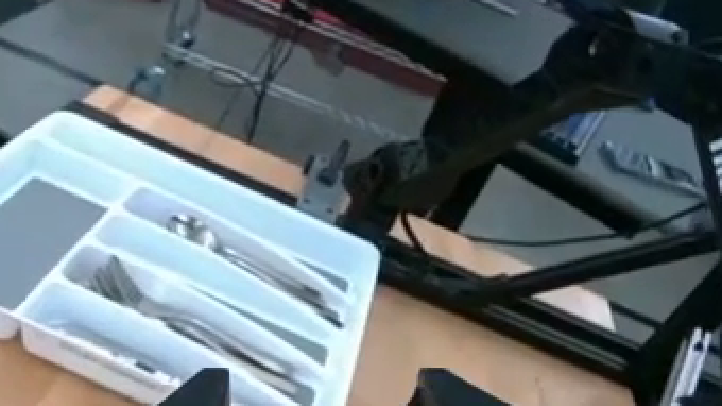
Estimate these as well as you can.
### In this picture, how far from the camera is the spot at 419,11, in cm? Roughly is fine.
Around 128 cm.

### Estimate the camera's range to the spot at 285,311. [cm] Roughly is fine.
Around 66 cm.

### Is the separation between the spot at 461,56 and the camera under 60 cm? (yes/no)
No.

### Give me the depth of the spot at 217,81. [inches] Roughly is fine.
Around 117 in.

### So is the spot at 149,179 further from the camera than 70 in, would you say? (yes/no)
No.

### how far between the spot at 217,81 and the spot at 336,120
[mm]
Around 533 mm.

